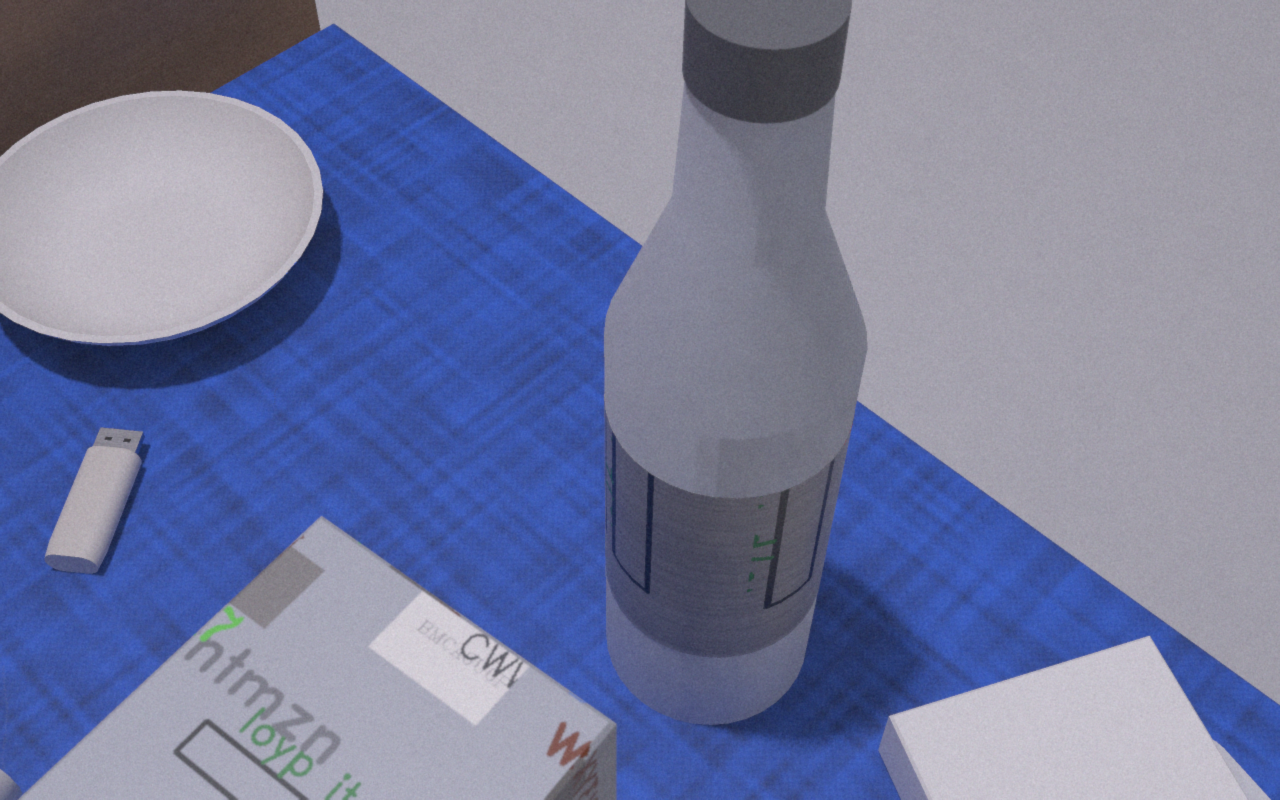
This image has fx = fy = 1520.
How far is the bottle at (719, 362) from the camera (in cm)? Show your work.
Actual size ≈ 5.8 cm
Edges: (604, 362), (864, 362)
Size in pixels = 864 − 604 = 260 px
Distance from the camera = focal length × actual size ÷ size in pixels = 1520 × 5.8 ÷ 260 = 33.9 cm
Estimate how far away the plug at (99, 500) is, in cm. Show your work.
Actual size ≈ 1.8 cm
Edges: (71, 489), (123, 509)
Size in pixels = √((123 − 71)² + (509 − 489)²) = 56 px
Distance from the camera = focal length × actual size ÷ size in pixels = 1520 × 1.8 ÷ 56 = 48.9 cm
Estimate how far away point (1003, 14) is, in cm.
200.6
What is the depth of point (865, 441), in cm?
50.1
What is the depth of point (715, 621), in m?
0.391
